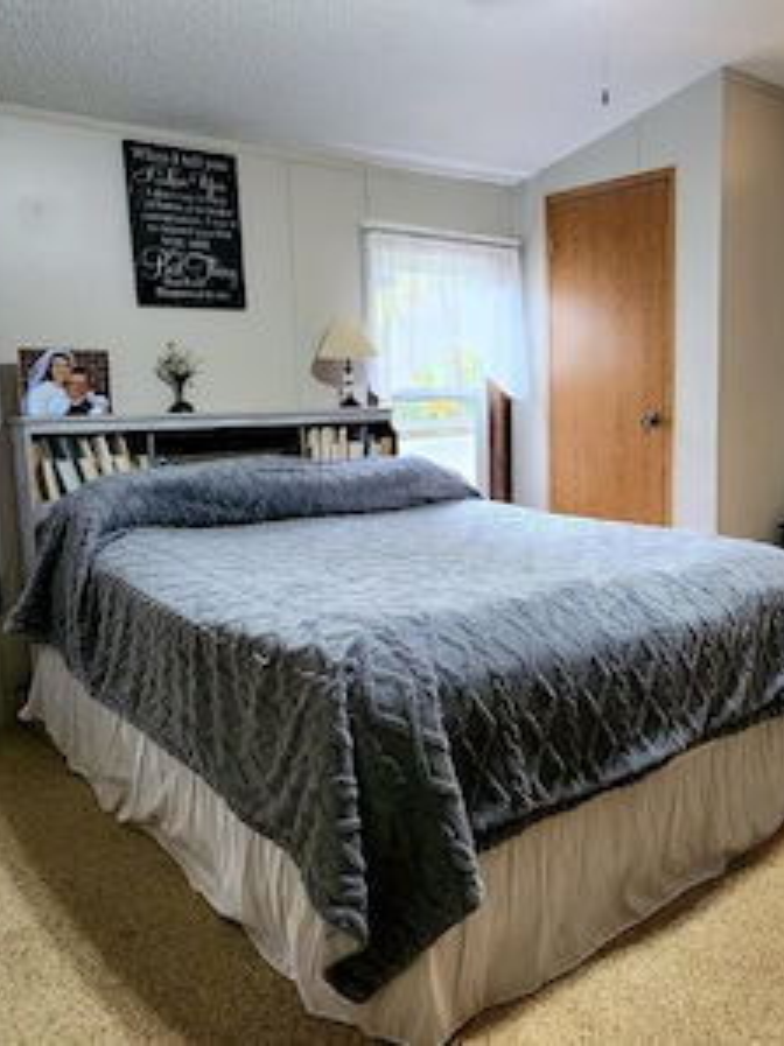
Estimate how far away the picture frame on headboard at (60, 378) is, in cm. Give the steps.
Edge pixels: (22, 382), (107, 382)
True size ≈ 29.9 cm
Apparent size = 107 − 22 = 85 px
Focal length ≈ 920 px
Depth = focal length × true size / apparent size = 920 × 29.9 / 85 = 323.6 cm
